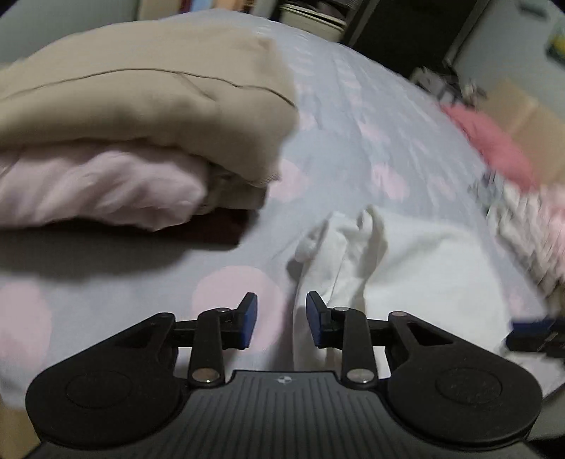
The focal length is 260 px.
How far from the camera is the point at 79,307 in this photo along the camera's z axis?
0.488 feet

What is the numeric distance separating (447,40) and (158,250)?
2899mm

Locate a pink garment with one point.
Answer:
(494, 141)

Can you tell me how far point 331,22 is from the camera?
71.48 inches

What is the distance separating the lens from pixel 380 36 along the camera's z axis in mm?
1739

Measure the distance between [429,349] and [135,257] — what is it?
8.49 inches

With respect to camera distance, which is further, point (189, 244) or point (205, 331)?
point (189, 244)

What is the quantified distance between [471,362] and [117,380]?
0.10 meters

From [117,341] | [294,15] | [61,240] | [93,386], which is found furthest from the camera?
[294,15]

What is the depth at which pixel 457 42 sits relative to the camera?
5.229ft

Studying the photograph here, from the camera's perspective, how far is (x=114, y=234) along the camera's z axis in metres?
0.20

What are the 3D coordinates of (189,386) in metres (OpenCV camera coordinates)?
(-0.025, 0.039, 0.058)

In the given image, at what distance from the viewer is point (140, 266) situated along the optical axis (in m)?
0.20

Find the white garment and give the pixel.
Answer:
[416,275]

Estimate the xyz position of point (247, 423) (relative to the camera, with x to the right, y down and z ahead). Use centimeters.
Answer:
(-0.8, 4.0, 4.6)

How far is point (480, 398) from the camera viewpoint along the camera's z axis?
4.1cm

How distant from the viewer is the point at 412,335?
0.08 m

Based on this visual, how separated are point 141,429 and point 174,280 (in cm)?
17.8

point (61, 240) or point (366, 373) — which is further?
point (61, 240)
